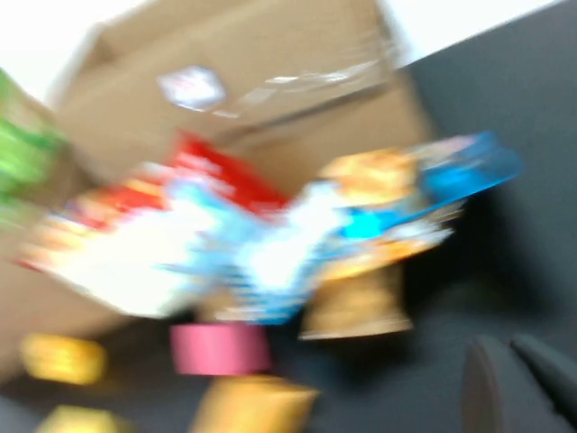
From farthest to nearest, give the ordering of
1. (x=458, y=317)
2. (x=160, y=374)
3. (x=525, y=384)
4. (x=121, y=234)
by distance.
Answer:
(x=160, y=374), (x=121, y=234), (x=458, y=317), (x=525, y=384)

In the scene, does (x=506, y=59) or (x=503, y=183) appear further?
(x=506, y=59)

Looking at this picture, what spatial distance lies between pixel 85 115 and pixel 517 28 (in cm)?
43.1

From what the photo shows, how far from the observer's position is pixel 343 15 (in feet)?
1.25

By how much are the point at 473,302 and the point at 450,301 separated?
0.053 feet

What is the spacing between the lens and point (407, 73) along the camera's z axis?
0.60m

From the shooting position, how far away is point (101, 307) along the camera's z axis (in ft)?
1.78

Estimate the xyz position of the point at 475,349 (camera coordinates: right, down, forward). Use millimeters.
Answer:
(38, 24, 111)

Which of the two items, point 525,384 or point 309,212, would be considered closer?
point 525,384

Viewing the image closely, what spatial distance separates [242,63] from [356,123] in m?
0.10

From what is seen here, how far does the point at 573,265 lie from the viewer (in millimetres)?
362

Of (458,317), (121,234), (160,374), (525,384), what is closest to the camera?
(525,384)

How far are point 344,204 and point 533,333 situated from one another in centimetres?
14.9

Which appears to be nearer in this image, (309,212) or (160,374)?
(309,212)

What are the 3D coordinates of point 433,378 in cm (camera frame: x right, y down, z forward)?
(9.5, 9.8, 35.9)

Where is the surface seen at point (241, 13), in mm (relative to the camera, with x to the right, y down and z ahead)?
(-32, -150, 386)

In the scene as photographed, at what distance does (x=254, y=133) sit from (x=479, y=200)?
7.39 inches

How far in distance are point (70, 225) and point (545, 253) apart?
1.169ft

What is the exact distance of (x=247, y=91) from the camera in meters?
0.42

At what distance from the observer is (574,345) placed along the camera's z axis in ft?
1.08

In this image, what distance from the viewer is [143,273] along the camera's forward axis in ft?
1.42

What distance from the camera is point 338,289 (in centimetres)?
39.8

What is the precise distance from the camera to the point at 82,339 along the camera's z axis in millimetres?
567
